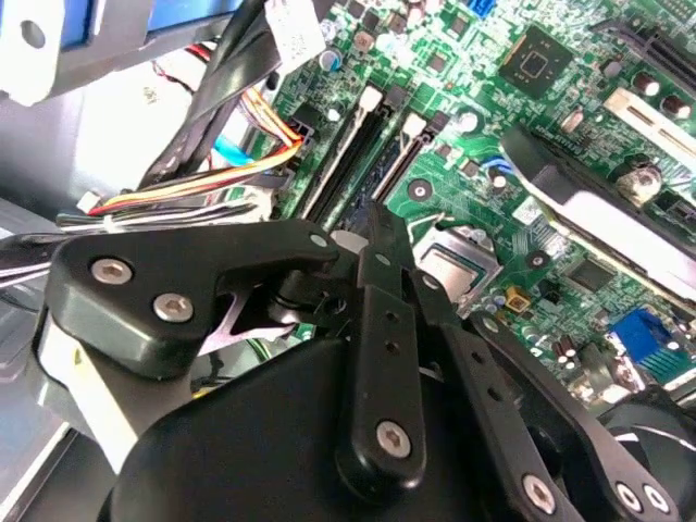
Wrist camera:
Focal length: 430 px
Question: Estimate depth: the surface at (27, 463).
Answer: 154 mm

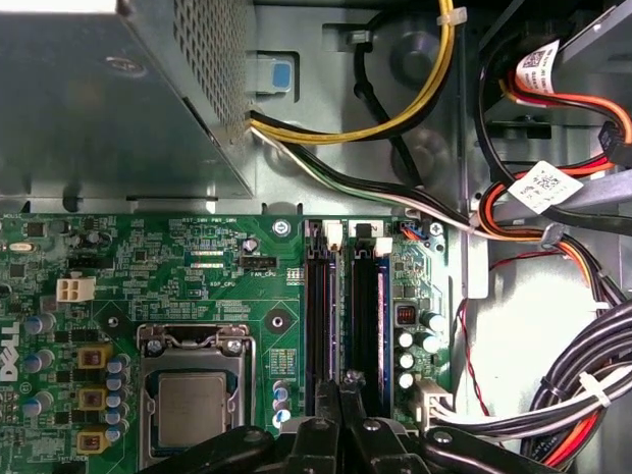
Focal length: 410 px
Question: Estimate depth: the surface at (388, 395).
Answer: 169 mm

